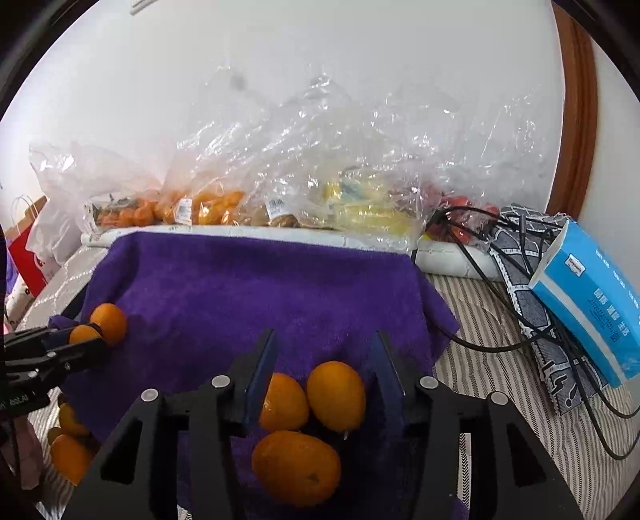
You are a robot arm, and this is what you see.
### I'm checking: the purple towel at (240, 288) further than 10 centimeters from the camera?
yes

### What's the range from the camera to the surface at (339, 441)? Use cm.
From the viewpoint of this photo, the surface at (339, 441) is 11.0 centimeters away.

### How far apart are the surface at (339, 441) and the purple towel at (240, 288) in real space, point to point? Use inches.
Between the surface at (339, 441) and the purple towel at (240, 288), the distance is 6.0 inches.

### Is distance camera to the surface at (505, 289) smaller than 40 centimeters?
yes

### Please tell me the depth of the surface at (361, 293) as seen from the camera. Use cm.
The surface at (361, 293) lies at roughly 19.5 centimeters from the camera.

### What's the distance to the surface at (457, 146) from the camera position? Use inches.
Seen from the camera, the surface at (457, 146) lies at a depth of 10.3 inches.

